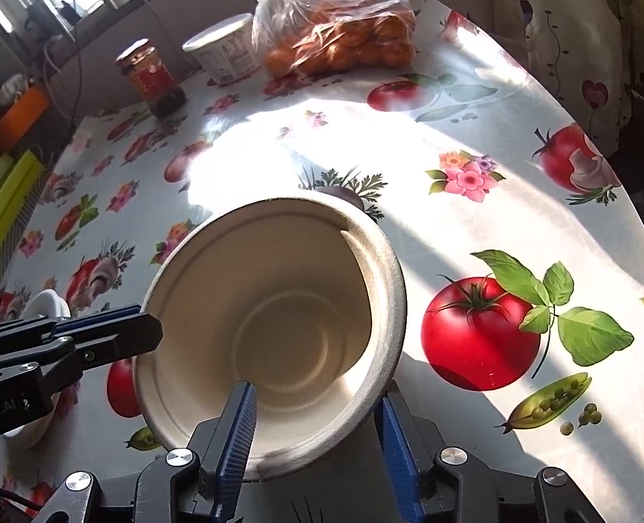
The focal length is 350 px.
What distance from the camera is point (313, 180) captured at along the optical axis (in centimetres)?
28.6

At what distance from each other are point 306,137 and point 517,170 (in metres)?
0.196

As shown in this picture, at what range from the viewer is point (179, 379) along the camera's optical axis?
6.32 inches

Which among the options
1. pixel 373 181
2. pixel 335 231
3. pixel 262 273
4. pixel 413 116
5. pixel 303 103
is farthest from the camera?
pixel 303 103

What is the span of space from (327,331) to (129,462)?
7.07 inches

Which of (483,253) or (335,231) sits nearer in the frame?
(335,231)

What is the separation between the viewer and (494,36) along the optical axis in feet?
1.837

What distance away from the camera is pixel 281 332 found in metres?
0.179

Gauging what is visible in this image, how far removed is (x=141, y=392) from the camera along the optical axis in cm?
14.3

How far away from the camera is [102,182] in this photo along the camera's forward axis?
1.502 feet

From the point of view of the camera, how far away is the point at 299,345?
0.569ft

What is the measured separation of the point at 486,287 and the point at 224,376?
0.157 metres

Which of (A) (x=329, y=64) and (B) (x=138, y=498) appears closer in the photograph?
(B) (x=138, y=498)

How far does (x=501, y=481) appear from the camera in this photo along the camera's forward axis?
0.204ft

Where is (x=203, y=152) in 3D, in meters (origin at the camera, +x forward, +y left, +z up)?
(0.379, 0.136, 0.131)

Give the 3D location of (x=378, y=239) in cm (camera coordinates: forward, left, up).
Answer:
(13.7, -2.2, 0.9)

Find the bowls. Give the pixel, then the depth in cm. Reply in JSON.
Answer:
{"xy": [273, 334], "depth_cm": 18.1}

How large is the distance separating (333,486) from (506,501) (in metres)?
0.121
